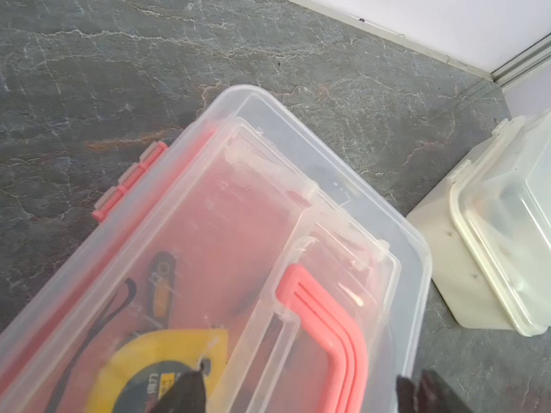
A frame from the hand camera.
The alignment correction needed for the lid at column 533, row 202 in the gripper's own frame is 19.3 centimetres to the right and 3.0 centimetres down.
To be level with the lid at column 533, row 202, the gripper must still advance 17.9 centimetres.
